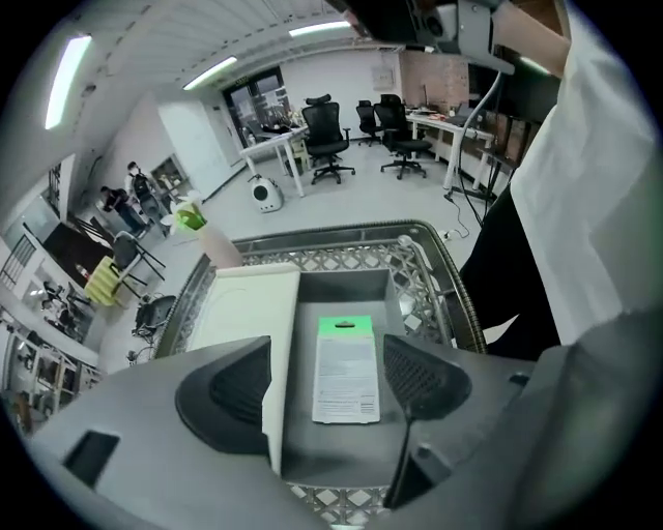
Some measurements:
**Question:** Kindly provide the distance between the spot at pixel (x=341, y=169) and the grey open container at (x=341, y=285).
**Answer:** 232.6 centimetres

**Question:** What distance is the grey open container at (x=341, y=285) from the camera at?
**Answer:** 23.3 centimetres

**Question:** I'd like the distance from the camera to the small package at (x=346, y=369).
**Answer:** 16.1 centimetres

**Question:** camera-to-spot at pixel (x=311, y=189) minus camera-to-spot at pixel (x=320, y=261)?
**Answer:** 166.5 centimetres

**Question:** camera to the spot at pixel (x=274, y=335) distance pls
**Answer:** 16.5 centimetres

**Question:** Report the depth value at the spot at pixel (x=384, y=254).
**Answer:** 31.9 centimetres

